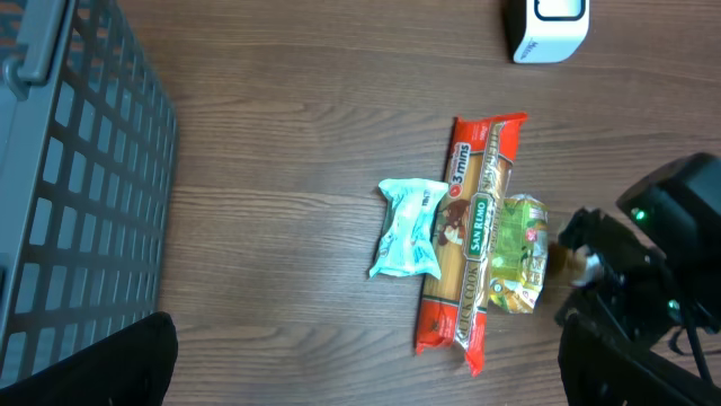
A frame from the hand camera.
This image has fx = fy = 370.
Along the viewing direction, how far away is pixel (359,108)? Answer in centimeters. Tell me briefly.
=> Close to 49.5 cm.
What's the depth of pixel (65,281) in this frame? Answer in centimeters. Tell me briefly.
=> Close to 23.8 cm.
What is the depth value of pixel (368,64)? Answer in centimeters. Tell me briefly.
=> Roughly 51.2 cm.
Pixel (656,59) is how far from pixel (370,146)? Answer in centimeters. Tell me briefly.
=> Looks like 47.2 cm.
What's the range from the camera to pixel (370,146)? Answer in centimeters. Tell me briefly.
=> Maybe 48.4 cm.
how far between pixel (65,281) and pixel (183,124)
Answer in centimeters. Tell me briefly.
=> They're about 28.1 cm apart.
